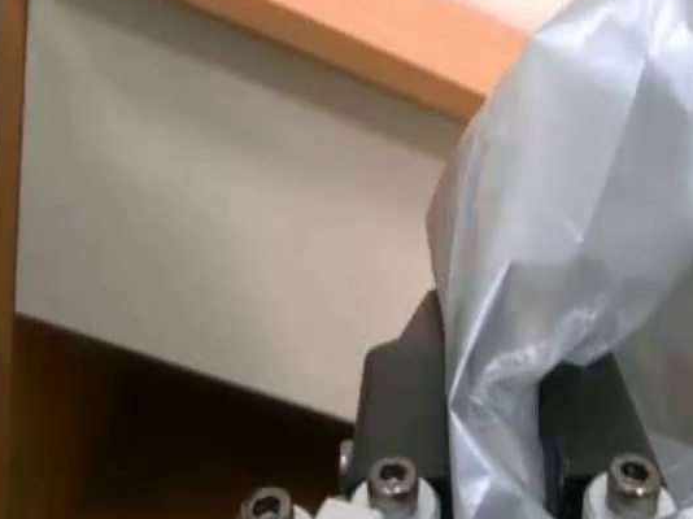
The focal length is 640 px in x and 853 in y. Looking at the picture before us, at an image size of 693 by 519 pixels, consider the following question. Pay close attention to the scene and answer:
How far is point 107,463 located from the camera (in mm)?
590

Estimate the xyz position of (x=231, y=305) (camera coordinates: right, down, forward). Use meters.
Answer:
(-0.059, 0.019, 0.346)

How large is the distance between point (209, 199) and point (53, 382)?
0.185 m

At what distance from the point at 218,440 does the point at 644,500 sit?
601 millimetres

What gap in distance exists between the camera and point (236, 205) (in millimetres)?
329

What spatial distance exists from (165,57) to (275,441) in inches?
16.61

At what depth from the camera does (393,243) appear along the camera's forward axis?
0.329 metres

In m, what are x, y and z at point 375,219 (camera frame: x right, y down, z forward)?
(0.016, -0.015, 0.326)

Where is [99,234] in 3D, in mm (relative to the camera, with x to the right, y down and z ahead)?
(-123, -9, 339)

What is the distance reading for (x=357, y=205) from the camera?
1.066ft

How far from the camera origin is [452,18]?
0.472 m

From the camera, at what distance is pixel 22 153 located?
1.079ft

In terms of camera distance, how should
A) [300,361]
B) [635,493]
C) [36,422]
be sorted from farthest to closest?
[36,422]
[300,361]
[635,493]

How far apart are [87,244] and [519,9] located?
1.431 feet

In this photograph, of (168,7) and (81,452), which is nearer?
(168,7)

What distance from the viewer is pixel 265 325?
1.141 feet

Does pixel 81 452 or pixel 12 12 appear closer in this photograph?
pixel 12 12

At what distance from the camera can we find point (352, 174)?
1.049ft

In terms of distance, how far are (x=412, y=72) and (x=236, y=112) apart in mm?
86

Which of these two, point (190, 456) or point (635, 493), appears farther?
point (190, 456)

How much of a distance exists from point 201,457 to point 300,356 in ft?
1.044

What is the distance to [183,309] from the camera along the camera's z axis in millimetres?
348

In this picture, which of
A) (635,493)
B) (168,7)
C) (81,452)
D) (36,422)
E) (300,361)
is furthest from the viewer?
(81,452)
